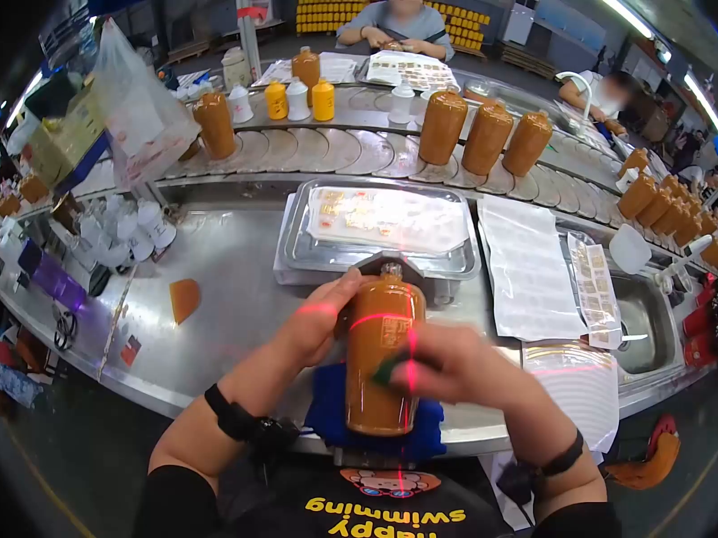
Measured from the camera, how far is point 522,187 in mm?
562

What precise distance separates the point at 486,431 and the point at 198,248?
0.60 m

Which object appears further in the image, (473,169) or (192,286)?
(473,169)

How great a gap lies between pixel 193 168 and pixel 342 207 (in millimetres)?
408

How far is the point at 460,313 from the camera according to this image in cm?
42.0

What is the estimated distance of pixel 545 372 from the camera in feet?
1.18

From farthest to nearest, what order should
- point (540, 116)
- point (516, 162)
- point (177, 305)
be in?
point (516, 162), point (540, 116), point (177, 305)

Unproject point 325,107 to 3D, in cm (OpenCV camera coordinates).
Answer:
(-8.9, -40.1, 60.1)

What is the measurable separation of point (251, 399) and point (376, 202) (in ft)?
1.18

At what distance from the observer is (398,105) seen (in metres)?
0.61

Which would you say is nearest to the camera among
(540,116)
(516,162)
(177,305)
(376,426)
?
(376,426)

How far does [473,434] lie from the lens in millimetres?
310

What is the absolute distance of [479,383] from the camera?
0.633 ft

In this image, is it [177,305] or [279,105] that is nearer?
[177,305]

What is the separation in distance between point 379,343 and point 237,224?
40.7cm

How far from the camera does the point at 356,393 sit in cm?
26.6

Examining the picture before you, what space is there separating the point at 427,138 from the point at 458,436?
55.4 cm

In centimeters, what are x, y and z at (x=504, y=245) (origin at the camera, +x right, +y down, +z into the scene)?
(28.3, -4.9, 48.6)

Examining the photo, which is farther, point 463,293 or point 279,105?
point 279,105

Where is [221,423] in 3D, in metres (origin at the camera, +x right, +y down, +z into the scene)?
(-0.148, 0.159, 0.232)

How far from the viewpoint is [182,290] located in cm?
40.5

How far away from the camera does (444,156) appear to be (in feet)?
1.83

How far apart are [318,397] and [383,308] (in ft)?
0.52
